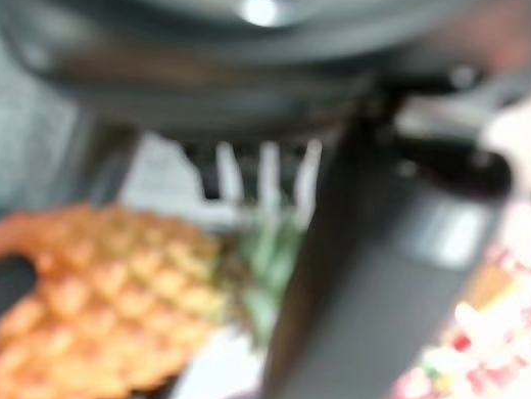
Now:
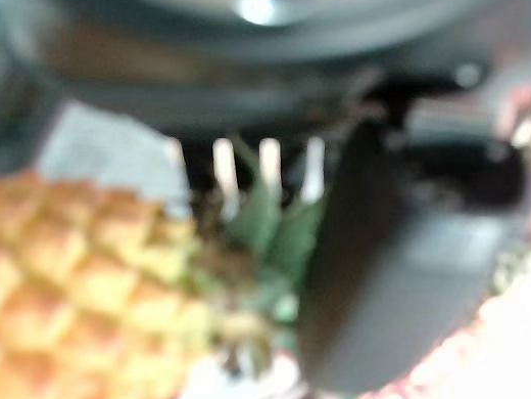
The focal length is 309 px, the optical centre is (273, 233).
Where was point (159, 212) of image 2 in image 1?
moved
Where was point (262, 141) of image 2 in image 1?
on the gripper
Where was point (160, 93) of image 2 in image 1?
on the gripper
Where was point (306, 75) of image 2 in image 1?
on the gripper
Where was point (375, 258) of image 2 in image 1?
on the gripper
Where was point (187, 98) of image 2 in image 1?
on the gripper
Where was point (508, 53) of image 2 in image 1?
on the gripper
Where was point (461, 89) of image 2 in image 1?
on the gripper
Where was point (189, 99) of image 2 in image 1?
on the gripper
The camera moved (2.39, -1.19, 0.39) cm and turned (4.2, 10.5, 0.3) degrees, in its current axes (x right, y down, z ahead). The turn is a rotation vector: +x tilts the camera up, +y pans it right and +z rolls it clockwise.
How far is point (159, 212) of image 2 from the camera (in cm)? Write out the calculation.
Same point in image 1: it moved, so can't triangulate
Estimated depth ≈ 7.9 cm
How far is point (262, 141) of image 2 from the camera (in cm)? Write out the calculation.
Same point in image 1: it moves with the camera, so can't triangulate
Estimated depth ≈ 7.2 cm
